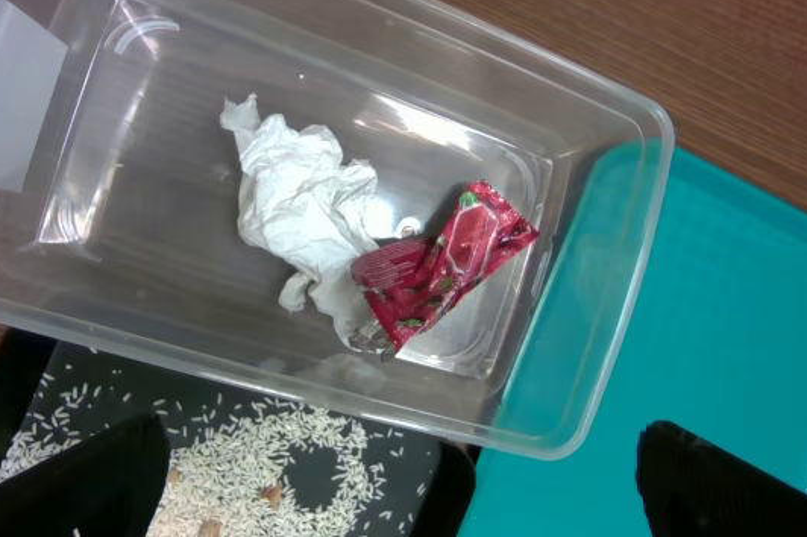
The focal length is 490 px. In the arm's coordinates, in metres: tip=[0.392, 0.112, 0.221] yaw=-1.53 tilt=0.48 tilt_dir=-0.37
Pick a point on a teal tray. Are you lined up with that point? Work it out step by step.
Teal tray: at (753, 360)
Where the gripper would land: (333, 315)
Error right in the image ≈ 0.329 m
Error up in the image ≈ -0.042 m
Image right, in the arm's axes = (cos(yaw), sin(yaw)) = (cos(-1.53), sin(-1.53)) = (0.041, -0.999)
Image up, in the arm's axes = (-sin(yaw), cos(yaw)) = (0.999, 0.041)
Move = error right × image right + error up × image up = 0.329 × (0.041, -0.999) + (-0.042) × (0.999, 0.041) = (-0.028, -0.330) m
New position = tip + move = (0.392, 0.112) + (-0.028, -0.330) = (0.364, -0.218) m
Length of the move = √((-0.028)² + (-0.330)²) = 0.331 m
Lined up (within 0.02 m)? 0.331 ≥ 0.02, so no
